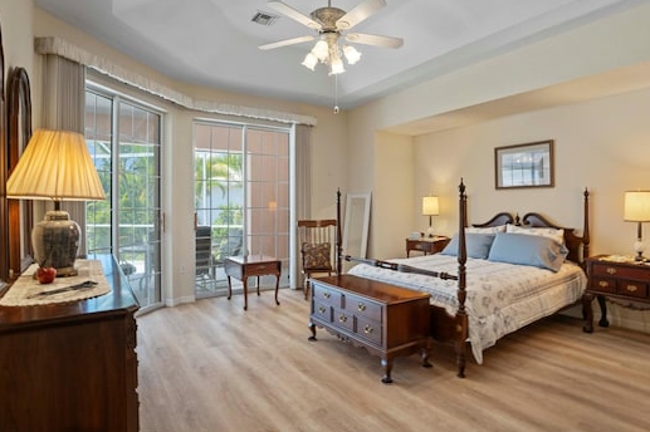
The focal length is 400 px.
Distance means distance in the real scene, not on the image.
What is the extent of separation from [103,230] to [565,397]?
443cm

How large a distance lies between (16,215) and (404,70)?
4044 mm

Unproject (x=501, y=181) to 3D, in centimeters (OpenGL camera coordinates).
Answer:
(231, 45, -506)

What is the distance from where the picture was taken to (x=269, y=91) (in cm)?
554

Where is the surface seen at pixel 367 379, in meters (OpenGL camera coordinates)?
(0.33, -1.22, -2.96)

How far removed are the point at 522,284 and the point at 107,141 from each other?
4.42 m

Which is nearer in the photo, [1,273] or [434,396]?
[1,273]

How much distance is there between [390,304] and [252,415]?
1178mm

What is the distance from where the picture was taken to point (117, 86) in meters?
4.30

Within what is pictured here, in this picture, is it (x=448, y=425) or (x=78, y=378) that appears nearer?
(x=78, y=378)

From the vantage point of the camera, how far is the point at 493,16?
361 centimetres

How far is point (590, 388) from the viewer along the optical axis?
2.69 m

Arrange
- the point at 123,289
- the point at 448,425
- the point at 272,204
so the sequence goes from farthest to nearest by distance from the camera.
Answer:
the point at 272,204 → the point at 448,425 → the point at 123,289

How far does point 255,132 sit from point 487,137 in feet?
10.9

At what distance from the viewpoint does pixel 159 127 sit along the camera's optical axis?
514 centimetres

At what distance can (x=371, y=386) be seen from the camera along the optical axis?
286 cm

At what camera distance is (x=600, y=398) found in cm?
255

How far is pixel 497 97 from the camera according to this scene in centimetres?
414

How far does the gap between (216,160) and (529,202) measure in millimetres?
4196

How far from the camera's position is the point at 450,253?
4894 millimetres

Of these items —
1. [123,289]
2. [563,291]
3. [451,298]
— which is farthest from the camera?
[563,291]

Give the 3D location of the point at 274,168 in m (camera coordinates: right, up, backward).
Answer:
(-0.76, 0.73, -6.14)
